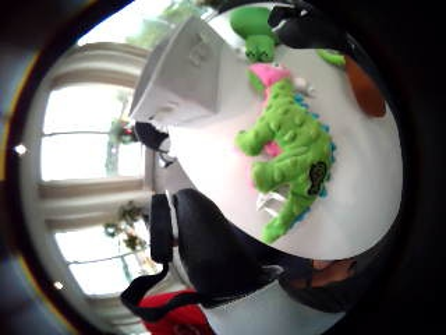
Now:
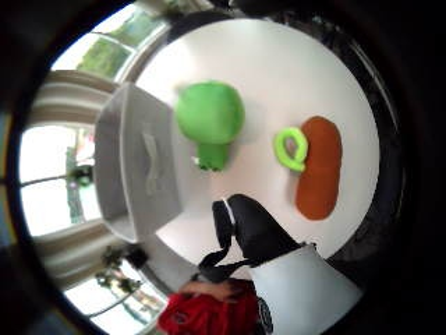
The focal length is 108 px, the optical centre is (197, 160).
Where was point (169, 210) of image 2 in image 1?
[200, 90]
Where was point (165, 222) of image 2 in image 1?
[190, 94]
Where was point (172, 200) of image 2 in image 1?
[206, 87]
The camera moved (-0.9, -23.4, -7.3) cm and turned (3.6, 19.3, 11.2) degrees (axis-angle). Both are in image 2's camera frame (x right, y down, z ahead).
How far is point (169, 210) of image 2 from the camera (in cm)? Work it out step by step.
Match in image 1: (200, 90)
Lens distortion: too large to triangulate
Depth ≈ 24.7 cm
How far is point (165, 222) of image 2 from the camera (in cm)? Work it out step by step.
Match in image 1: (190, 94)
Lens distortion: too large to triangulate
Depth ≈ 22.3 cm
